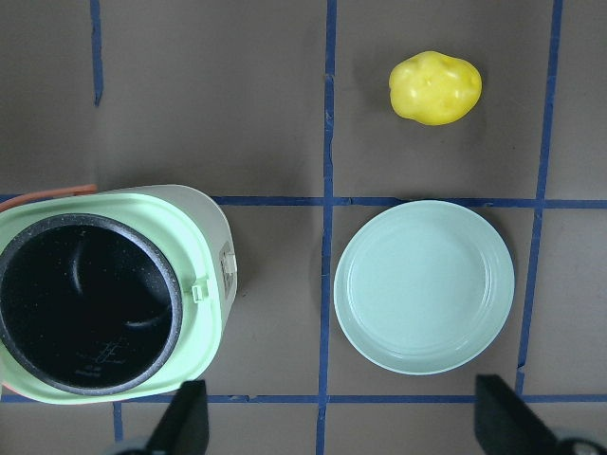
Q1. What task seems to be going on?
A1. The robot seems to be about to move the yellow object, perhaps to the plate or the cooker.

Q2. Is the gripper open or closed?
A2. The gripper is open, with its two fingers wide apart.

Q3. how much left or right till im lined up with the small latch button near (229, 270)
Answer in cm. A rough figure will do.
A3. left by 8 centimeters

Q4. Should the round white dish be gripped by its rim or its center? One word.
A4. Rim

